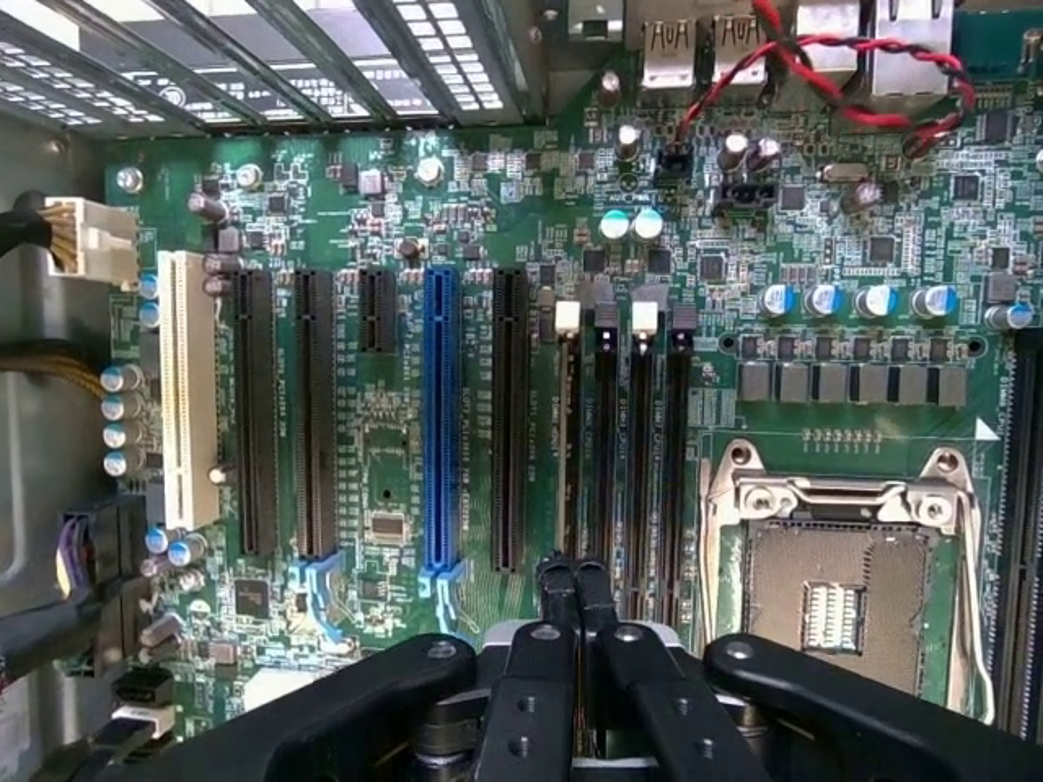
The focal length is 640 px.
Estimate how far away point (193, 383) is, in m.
0.197
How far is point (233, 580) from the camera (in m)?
0.214
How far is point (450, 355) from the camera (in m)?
0.189
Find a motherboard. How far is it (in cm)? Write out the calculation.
Pixel: (435, 357)
Endpoints: (112, 403), (1013, 387)
Apparent span = sqrt((1013 - 112)^2 + (403 - 387)^2) = 901 px
Actual span ≈ 27.0 cm
Distance = focal length * actual span / apparent span = 640 * 27.0 / 901 = 19.2 cm
